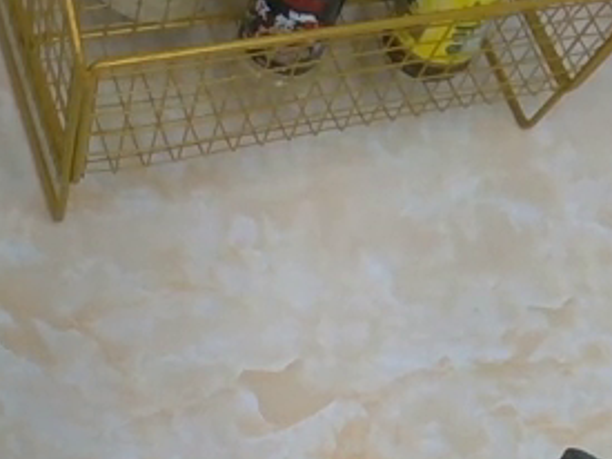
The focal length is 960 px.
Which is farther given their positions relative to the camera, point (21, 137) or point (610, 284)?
point (610, 284)

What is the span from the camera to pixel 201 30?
460 mm

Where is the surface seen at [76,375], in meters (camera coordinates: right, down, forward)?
(-0.096, 0.061, 0.394)

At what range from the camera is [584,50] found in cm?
55.5

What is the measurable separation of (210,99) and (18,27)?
9.9 cm

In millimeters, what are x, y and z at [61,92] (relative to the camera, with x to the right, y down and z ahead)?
(-111, -61, 439)

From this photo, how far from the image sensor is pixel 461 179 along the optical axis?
0.50 m

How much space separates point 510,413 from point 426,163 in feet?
0.43

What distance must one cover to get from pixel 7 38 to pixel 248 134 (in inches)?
4.76

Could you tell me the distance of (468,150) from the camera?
1.660 feet

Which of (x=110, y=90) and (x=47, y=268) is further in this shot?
(x=110, y=90)

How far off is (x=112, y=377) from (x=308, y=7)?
0.559 feet

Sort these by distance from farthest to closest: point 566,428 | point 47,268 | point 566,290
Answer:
1. point 566,290
2. point 566,428
3. point 47,268

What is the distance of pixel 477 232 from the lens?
0.48m

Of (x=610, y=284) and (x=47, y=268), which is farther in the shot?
(x=610, y=284)

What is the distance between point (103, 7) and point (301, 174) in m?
0.12

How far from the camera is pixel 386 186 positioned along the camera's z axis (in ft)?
1.58

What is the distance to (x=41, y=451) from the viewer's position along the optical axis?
375mm

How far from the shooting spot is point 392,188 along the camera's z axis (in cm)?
48.2

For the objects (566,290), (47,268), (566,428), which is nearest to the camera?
(47,268)

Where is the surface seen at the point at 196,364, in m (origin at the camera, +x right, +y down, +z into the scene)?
(-0.047, 0.058, 0.411)

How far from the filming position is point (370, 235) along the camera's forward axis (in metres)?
0.47

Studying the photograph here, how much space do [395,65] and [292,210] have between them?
3.25 inches
